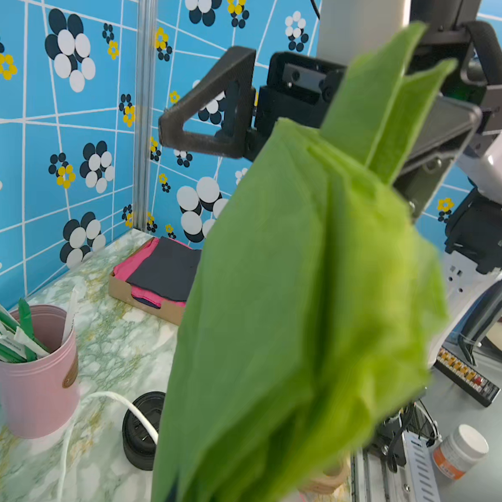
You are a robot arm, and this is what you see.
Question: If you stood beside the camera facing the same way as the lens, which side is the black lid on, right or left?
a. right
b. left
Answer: b.

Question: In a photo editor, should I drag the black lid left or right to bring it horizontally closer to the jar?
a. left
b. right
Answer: b.

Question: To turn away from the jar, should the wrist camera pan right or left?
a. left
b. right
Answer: a.

